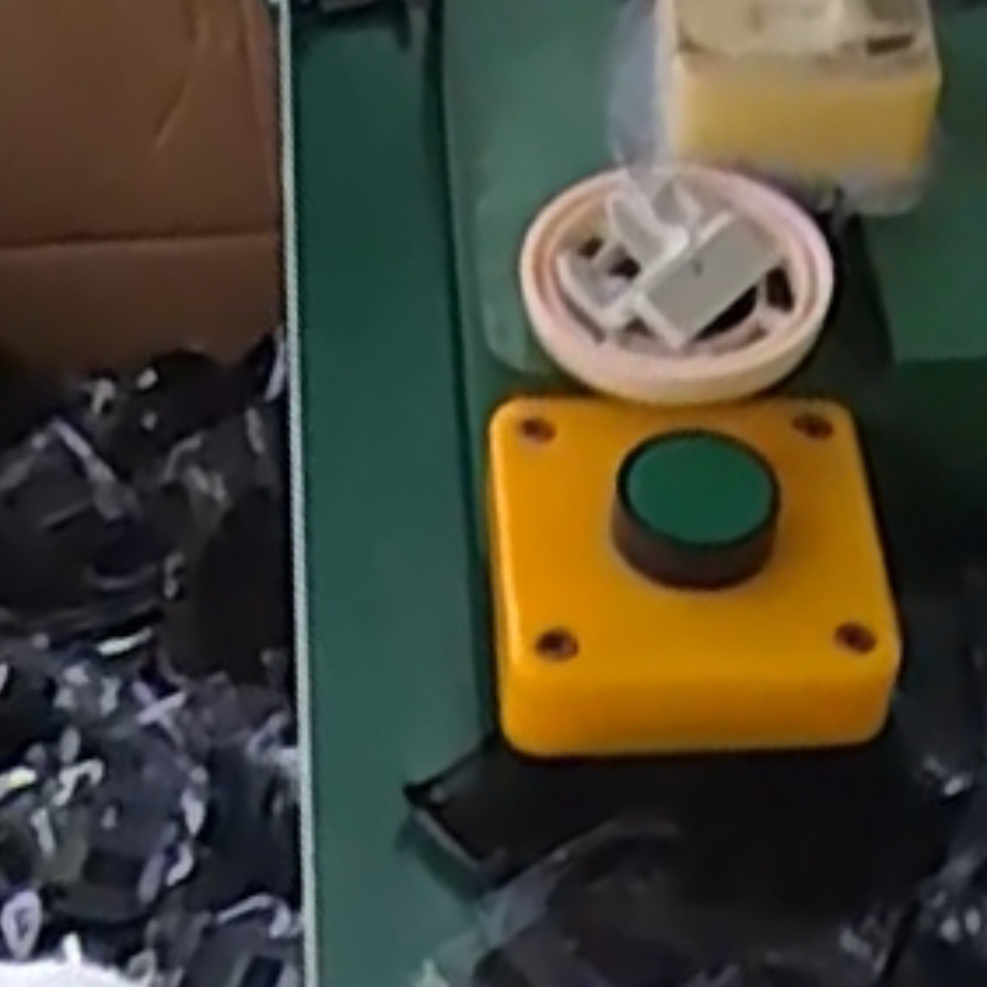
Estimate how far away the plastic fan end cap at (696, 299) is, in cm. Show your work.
Edges: (518, 285), (835, 285)
Real size ~ 5.9 cm
Size in pixels = 835 - 518 = 317 px
Focal length ~ 2190 px
Distance = focal length * real size / size in pixels = 2190 * 5.9 / 317 = 40.8 cm
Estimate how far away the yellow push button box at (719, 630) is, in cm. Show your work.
Edges: (490, 582), (891, 582)
Real size ~ 7.2 cm
Size in pixels = 891 - 490 = 401 px
Distance = focal length * real size / size in pixels = 2190 * 7.2 / 401 = 39.3 cm
